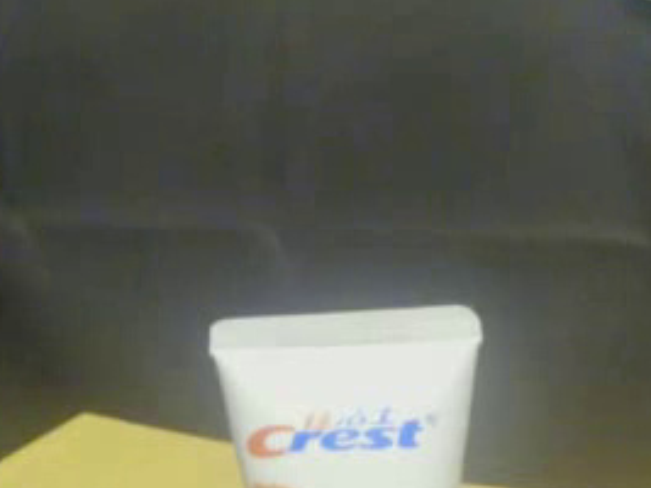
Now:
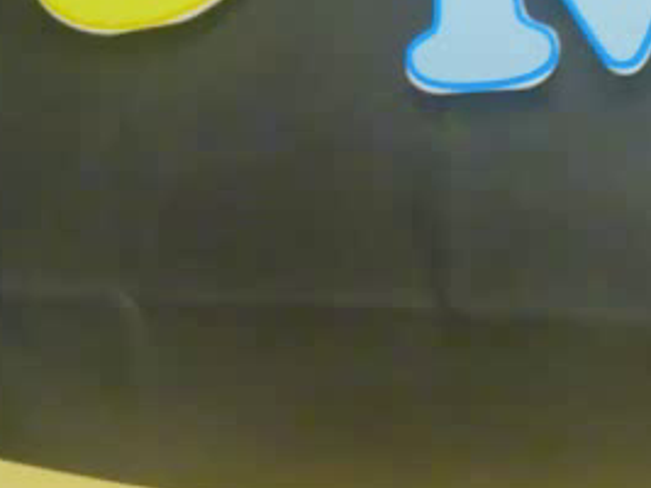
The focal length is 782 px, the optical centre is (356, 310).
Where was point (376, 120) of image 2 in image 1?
[578, 33]
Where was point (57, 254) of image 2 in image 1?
[191, 184]
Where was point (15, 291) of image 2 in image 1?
[138, 227]
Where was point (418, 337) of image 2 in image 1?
[627, 282]
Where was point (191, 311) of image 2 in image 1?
[351, 249]
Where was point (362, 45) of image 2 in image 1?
out of view
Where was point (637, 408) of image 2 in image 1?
out of view
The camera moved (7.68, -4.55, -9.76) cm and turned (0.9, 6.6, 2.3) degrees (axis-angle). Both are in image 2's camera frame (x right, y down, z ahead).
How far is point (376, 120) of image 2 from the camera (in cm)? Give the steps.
Same point in image 1: (578, 33)
Lens distortion: too large to triangulate
Depth ≈ 61.2 cm
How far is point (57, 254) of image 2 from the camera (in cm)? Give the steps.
Same point in image 1: (191, 184)
Lens distortion: too large to triangulate
Depth ≈ 75.9 cm
